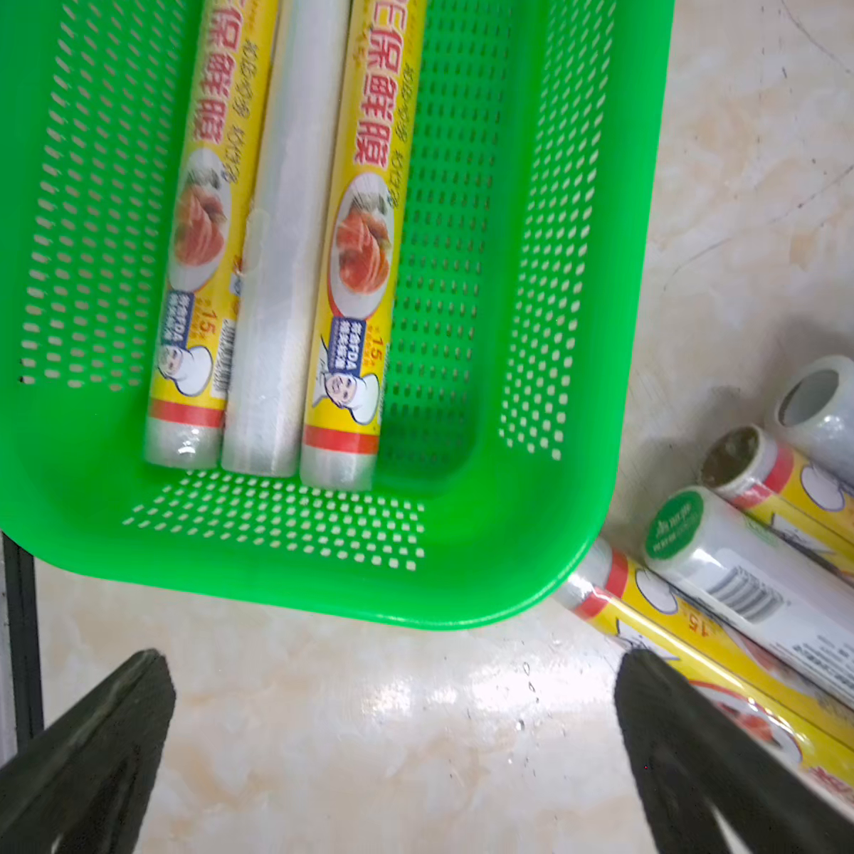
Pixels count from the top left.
fingertip distance (the basket at (x=438, y=601)): 93 millimetres
